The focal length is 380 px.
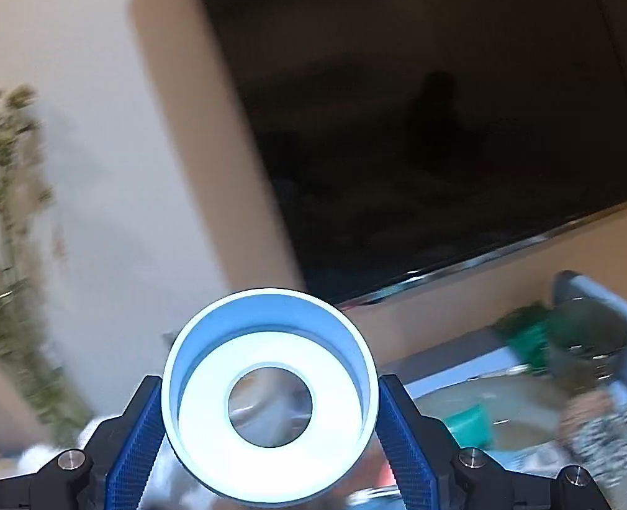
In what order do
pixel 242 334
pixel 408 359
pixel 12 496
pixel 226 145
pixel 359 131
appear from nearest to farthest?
pixel 12 496 < pixel 242 334 < pixel 359 131 < pixel 226 145 < pixel 408 359

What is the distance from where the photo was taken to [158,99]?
0.375m

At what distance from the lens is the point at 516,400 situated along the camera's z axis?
359 millimetres

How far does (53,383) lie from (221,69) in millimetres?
444

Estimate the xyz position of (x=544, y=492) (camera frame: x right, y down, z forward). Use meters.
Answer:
(0.054, 0.051, 0.062)

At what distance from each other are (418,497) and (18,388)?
1.742 ft

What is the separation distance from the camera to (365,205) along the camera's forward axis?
33.3 cm

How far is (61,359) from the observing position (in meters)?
0.437

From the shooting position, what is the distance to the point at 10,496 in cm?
5.0

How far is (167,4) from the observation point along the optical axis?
0.343 metres

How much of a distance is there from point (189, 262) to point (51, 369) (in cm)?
24.7

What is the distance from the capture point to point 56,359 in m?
0.426

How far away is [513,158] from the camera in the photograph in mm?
334

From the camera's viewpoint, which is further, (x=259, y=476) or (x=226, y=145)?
(x=226, y=145)

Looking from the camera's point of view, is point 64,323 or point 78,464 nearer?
point 78,464

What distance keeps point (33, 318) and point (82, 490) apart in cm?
46.5

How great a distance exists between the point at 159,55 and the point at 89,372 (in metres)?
0.435

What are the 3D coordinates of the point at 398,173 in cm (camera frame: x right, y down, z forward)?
(7.5, -7.1, 32.7)

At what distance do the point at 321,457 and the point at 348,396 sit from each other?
0.85 inches

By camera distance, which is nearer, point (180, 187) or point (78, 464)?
point (78, 464)

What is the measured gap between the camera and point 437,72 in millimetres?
304

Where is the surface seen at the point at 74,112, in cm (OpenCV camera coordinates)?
(-27.0, -17.2, 36.1)

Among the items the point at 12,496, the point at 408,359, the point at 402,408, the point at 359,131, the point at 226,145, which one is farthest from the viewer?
the point at 408,359
